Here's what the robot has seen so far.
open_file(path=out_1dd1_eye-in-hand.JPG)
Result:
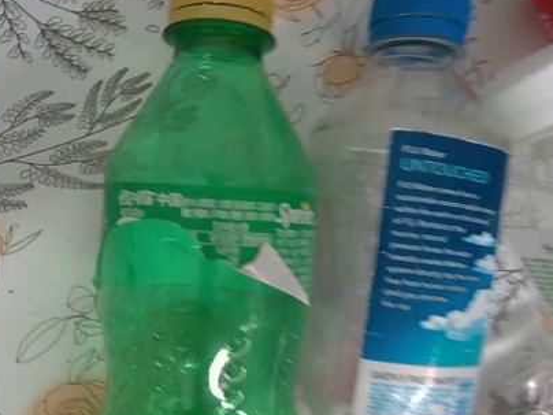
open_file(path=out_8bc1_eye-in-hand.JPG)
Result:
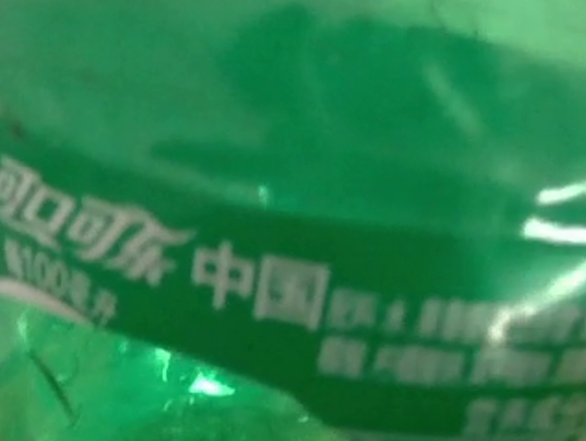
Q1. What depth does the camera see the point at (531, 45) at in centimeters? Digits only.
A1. 9.7

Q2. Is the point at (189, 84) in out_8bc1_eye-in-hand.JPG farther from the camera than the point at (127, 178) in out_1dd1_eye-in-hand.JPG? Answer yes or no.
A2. No.

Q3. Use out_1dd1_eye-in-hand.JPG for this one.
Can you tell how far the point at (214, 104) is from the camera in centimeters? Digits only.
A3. 14.2

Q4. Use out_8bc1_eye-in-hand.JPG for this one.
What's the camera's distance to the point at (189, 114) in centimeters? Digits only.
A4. 8.2

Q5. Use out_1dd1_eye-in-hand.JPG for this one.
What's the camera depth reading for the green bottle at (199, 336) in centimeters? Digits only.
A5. 13.1

